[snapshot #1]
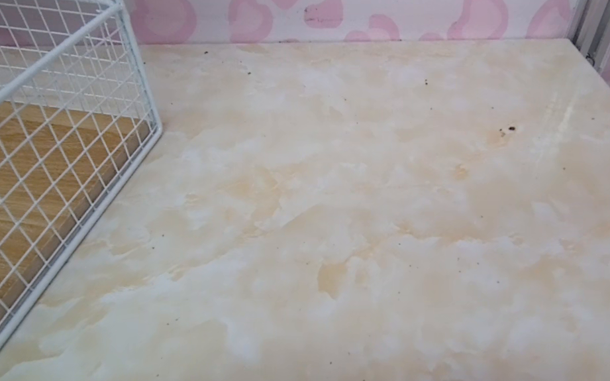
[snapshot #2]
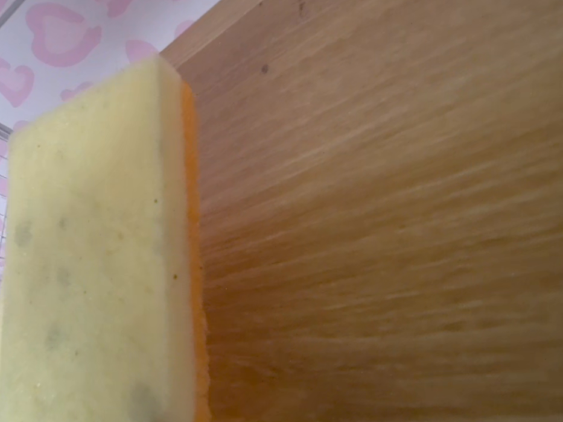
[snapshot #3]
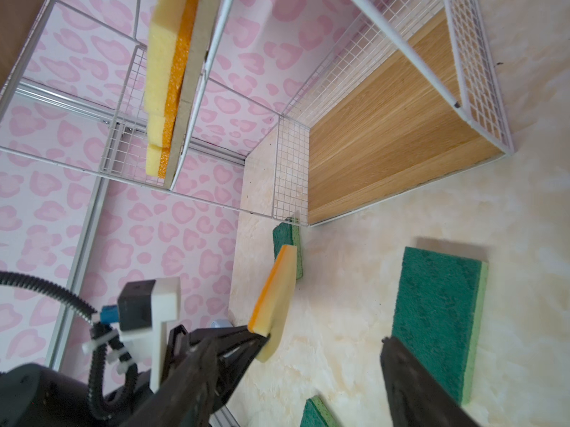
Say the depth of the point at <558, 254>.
16.5 centimetres
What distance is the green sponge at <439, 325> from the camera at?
20.7 centimetres
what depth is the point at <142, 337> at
21.2 centimetres
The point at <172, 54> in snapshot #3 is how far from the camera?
14.8 centimetres
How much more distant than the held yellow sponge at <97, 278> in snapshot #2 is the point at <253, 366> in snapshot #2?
3.4 centimetres
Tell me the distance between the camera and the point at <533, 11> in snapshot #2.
12.3 centimetres
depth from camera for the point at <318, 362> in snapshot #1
19.8 centimetres
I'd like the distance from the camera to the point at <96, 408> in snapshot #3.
20.7 centimetres
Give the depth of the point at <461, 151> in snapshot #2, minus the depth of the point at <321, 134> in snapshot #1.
-19.5 centimetres
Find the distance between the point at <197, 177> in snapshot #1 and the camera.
28.8 centimetres
